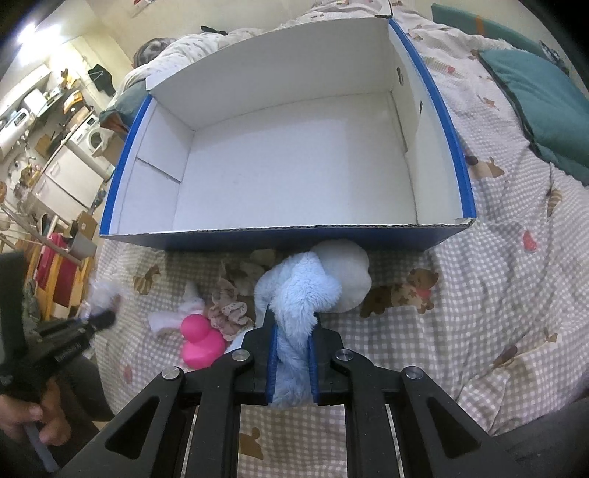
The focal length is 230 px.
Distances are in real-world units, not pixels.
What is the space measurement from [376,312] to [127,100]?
737mm

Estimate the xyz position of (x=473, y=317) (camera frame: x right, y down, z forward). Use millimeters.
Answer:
(150, 52, 138)

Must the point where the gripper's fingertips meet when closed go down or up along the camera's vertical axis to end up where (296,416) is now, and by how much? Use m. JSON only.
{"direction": "down", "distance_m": 0.087}

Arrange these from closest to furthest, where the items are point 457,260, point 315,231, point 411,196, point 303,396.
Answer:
1. point 303,396
2. point 315,231
3. point 457,260
4. point 411,196

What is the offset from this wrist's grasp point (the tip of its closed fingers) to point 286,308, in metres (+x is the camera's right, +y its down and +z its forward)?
(-0.004, -0.012, -0.029)

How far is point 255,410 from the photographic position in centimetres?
15.2

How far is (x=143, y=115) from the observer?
223 millimetres

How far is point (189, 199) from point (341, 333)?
0.274m

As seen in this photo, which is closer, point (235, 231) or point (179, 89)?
point (235, 231)

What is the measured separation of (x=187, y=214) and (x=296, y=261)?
0.782ft

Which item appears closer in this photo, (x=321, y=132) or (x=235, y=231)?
(x=235, y=231)

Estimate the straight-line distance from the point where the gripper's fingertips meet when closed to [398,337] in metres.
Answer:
0.084

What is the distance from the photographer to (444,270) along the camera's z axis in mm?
166

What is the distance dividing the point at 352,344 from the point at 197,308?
15.5cm

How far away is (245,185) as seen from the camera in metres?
0.271

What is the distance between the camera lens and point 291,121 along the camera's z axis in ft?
0.876

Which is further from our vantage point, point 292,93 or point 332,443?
point 292,93

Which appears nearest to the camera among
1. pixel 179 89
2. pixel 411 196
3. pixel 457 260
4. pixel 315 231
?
pixel 315 231

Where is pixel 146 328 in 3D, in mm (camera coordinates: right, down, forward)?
(-173, 87, 217)

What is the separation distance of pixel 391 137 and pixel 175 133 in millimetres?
318

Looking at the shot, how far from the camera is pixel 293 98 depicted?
26.4cm

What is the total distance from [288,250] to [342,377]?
15.8 cm

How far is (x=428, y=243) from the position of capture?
0.145m

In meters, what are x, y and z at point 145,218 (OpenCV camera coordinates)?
(-0.199, -0.049, 0.256)

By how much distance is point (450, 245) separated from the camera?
0.177 metres

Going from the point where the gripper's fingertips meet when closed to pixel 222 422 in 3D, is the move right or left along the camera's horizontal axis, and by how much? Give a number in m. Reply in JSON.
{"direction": "left", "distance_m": 0.019}

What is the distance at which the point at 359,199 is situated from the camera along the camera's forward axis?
0.224 m
